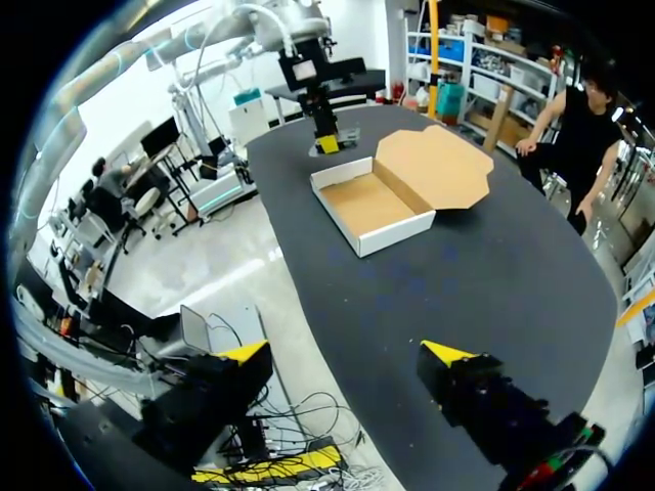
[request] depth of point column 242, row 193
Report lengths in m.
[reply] Point column 242, row 193 sits about 1.570m away.
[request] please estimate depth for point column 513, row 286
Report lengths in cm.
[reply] About 27.2cm.
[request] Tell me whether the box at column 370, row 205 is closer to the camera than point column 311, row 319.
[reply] Nope
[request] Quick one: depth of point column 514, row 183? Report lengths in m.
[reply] I'd estimate 0.425m.
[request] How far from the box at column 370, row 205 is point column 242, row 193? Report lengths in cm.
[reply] Roughly 154.4cm in a straight line.
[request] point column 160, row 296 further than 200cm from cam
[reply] Nope
